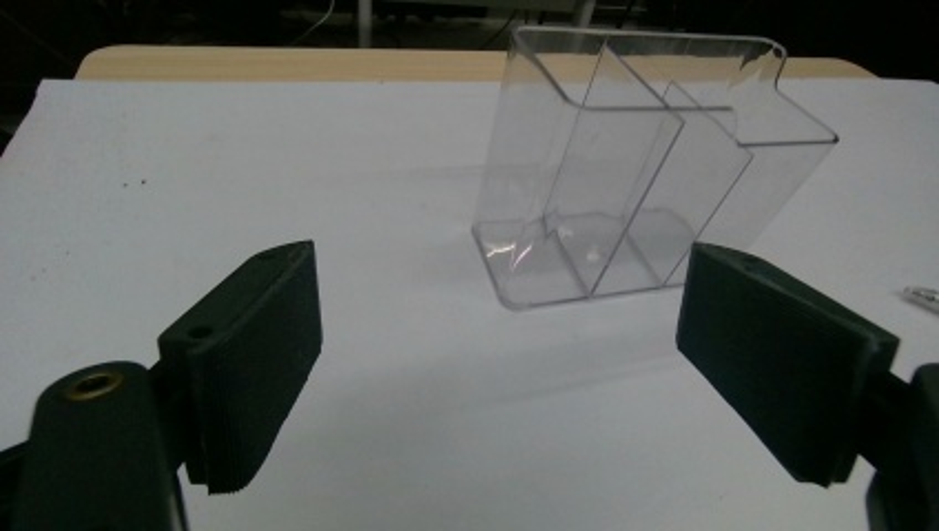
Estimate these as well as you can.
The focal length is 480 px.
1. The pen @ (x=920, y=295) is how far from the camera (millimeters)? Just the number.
266
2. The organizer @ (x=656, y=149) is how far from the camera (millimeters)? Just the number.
180
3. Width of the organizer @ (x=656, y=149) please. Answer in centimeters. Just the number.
13.8
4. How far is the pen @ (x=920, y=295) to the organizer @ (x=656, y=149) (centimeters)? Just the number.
20.9
